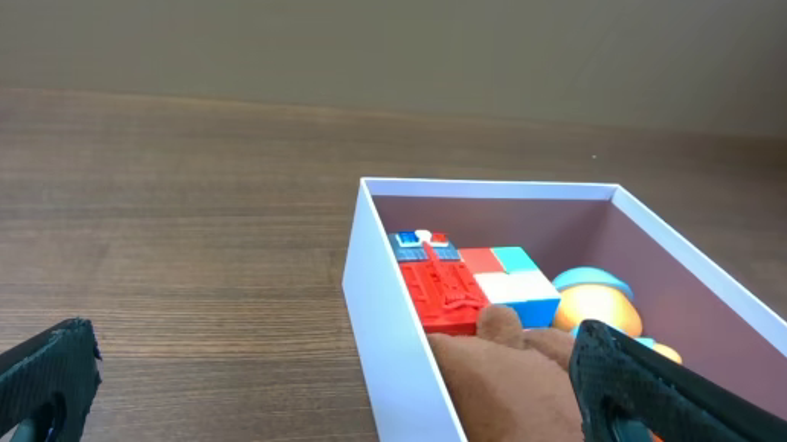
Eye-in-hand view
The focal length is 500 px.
the brown plush target offset from the fingertips (centimetres): right: 7.3, down: 9.7, forward: 8.2
